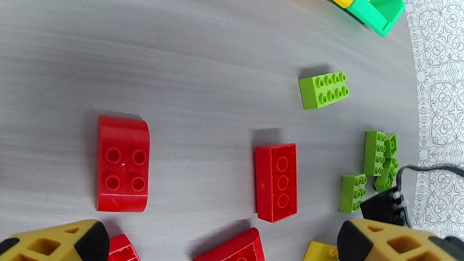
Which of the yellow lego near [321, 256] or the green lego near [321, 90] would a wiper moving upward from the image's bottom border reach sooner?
the yellow lego
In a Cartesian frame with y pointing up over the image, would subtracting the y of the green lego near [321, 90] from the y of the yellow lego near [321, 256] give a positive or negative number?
negative
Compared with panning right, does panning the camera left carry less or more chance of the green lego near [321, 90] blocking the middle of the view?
less
